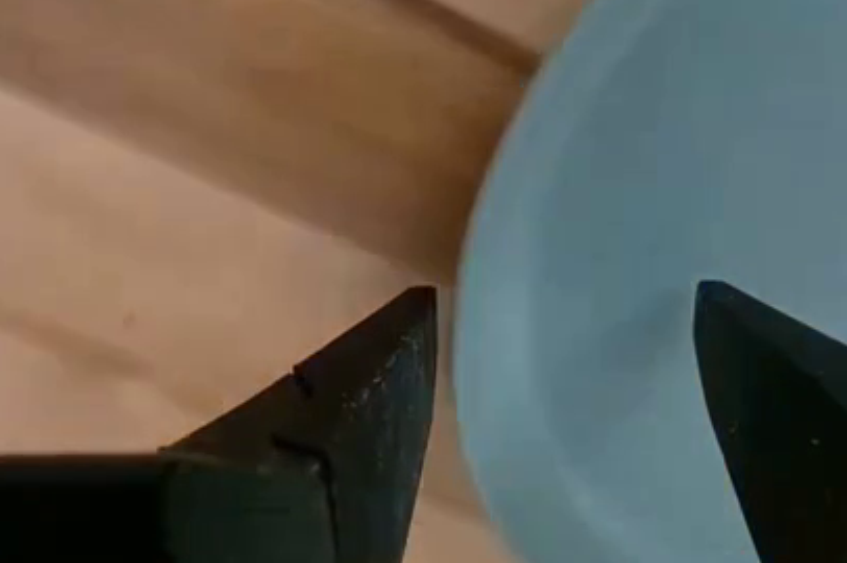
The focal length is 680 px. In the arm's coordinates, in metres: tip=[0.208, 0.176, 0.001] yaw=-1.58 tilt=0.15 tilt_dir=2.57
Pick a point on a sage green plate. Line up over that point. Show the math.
Sage green plate: at (825, 134)
Going straight down, the gripper lands at: (570, 274)
Gap right in the image ≈ 0.040 m
Gap up in the image ≈ 0.025 m
Image right, in the arm's axes = (cos(yaw), sin(yaw)) = (cos(-1.58), sin(-1.58)) = (-0.009, -1.000)
Image up, in the arm's axes = (-sin(yaw), cos(yaw)) = (1.000, -0.009)
Move = gap right × image right + gap up × image up = 0.040 × (-0.009, -1.000) + 0.025 × (1.000, -0.009) = (0.025, -0.040) m
Target = tip + move = (0.208, 0.176) + (0.025, -0.040) = (0.233, 0.136) m
Distance to move = √(0.025² + (-0.040)²) = 0.047 m
Lined up to begin with (within 0.02 m)? 0.047 ≥ 0.02, so no
